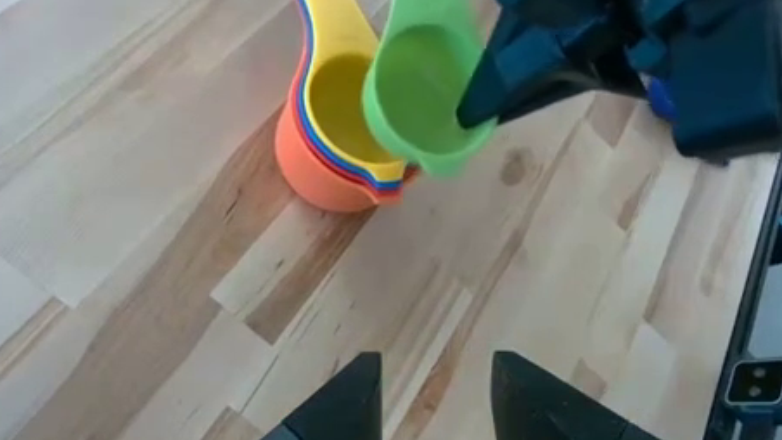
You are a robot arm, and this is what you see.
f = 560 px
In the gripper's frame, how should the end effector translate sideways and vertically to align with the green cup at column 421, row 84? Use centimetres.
right by 0.3 centimetres and up by 5.3 centimetres
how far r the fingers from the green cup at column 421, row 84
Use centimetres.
20.3 centimetres
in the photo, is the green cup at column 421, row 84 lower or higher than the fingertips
higher
